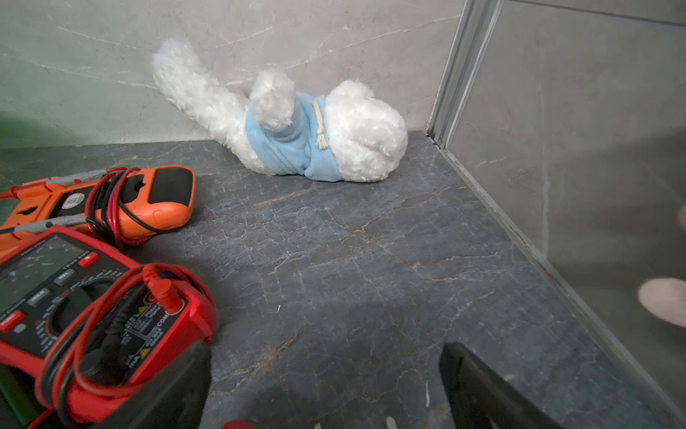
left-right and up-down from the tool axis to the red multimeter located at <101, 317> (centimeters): 13.0 left and 2.1 down
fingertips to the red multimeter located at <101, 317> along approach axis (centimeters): 3.3
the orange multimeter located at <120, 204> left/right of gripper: left
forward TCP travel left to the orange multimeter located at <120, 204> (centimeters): 14.3
